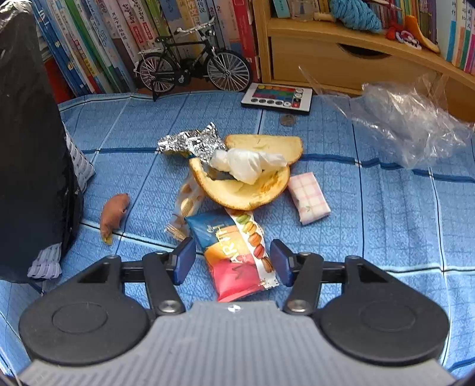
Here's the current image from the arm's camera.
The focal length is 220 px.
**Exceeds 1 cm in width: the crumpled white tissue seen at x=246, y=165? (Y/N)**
Y

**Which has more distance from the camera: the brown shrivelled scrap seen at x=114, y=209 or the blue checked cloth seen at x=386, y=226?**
The brown shrivelled scrap

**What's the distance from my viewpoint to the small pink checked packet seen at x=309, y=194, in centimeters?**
18.0 cm

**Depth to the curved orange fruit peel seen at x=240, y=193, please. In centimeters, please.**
18.5 cm

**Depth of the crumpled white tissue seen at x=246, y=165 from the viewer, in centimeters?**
18.2 cm

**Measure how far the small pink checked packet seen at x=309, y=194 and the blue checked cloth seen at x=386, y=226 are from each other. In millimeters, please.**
80 mm

